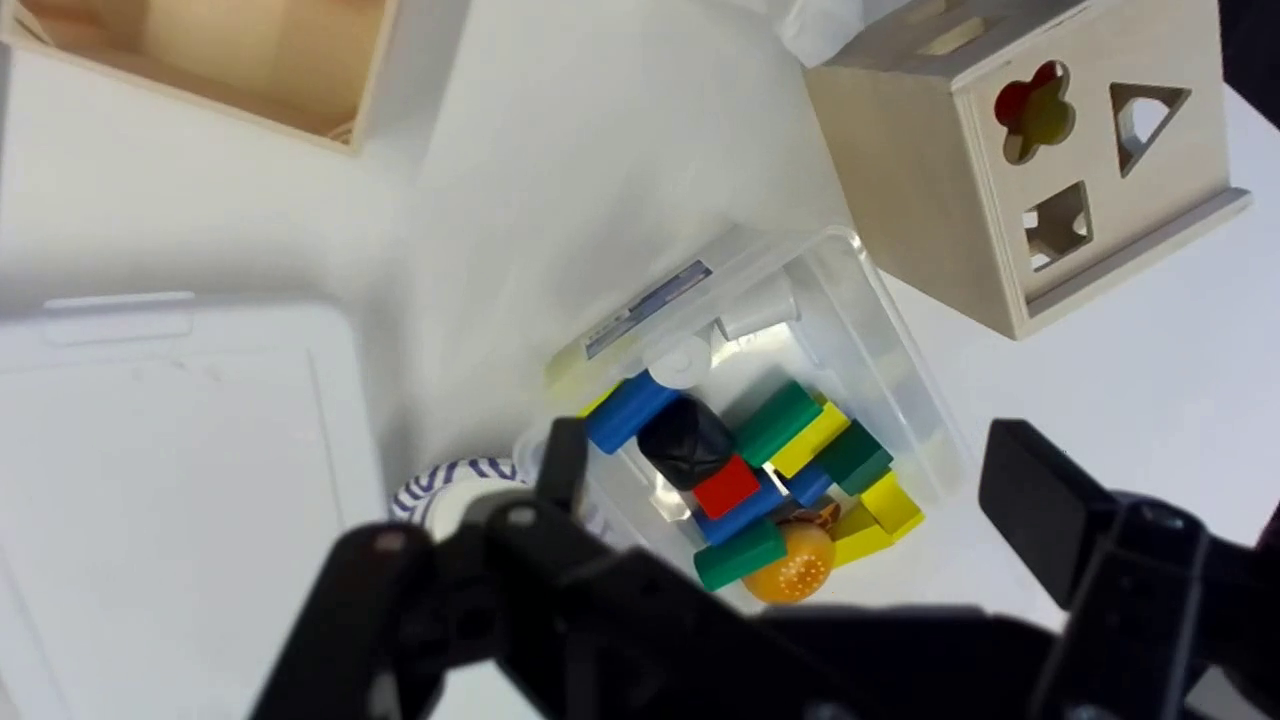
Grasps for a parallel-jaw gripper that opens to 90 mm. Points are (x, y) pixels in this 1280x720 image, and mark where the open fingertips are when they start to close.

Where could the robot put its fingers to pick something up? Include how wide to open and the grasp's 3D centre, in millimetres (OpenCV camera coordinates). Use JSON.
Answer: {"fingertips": [[730, 520], [763, 579]], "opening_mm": 67, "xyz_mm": [72, 133, 515]}

